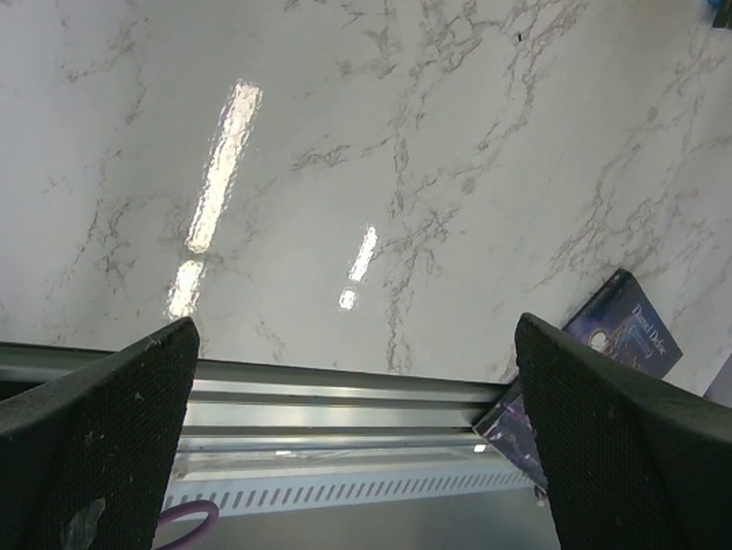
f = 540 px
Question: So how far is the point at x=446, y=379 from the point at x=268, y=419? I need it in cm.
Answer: 17 cm.

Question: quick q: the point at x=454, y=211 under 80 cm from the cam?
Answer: Yes.

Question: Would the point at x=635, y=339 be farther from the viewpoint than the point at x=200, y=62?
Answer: Yes.

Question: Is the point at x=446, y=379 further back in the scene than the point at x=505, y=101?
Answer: Yes.

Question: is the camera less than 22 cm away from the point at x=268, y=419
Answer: No.

